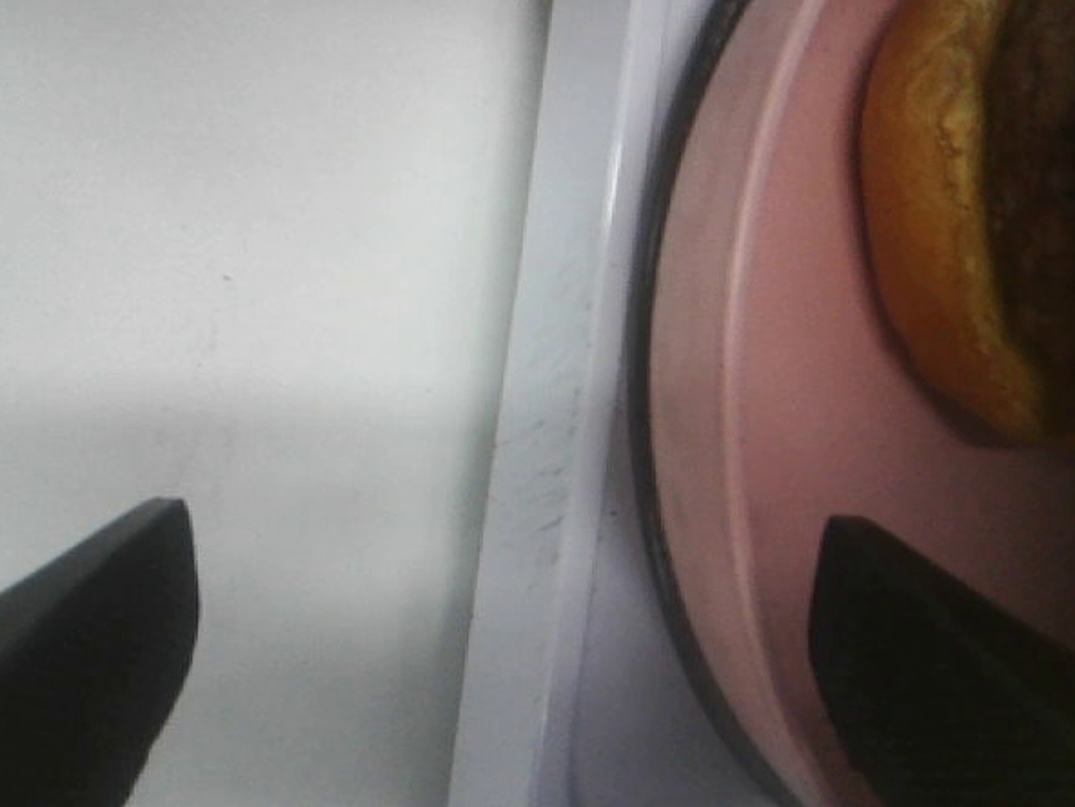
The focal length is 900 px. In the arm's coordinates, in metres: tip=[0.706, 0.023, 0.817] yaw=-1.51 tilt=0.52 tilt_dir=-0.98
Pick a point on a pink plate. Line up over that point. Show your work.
Pink plate: at (770, 389)
Where the gripper would land: (352, 459)
Error right in the picture ≈ 0.064 m
Error up in the picture ≈ 0.017 m
Picture right, in the arm's axes = (cos(yaw), sin(yaw)) = (cos(-1.51), sin(-1.51)) = (0.061, -0.998)
Picture up, in the arm's axes = (-sin(yaw), cos(yaw)) = (0.998, 0.061)
Move = error right × picture right + error up × picture up = 0.064 × (0.061, -0.998) + 0.017 × (0.998, 0.061) = (0.021, -0.063) m
New position = tip + move = (0.706, 0.023) + (0.021, -0.063) = (0.727, -0.040) m
Distance to move = √(0.021² + (-0.063)²) = 0.066 m
Lined up already (within 0.02 m)? 0.066 ≥ 0.02, so no
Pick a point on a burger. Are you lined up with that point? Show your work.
Burger: at (977, 208)
Where the gripper would land: (352, 459)
Error right in the picture ≈ 0.083 m
Error up in the picture ≈ 0.049 m
Picture right, in the arm's axes = (cos(yaw), sin(yaw)) = (cos(-1.51), sin(-1.51)) = (0.061, -0.998)
Picture up, in the arm's axes = (-sin(yaw), cos(yaw)) = (0.998, 0.061)
Move = error right × picture right + error up × picture up = 0.083 × (0.061, -0.998) + 0.049 × (0.998, 0.061) = (0.054, -0.080) m
New position = tip + move = (0.706, 0.023) + (0.054, -0.080) = (0.760, -0.057) m
Distance to move = √(0.054² + (-0.080)²) = 0.097 m
Lined up (within 0.02 m)? 0.097 ≥ 0.02, so no
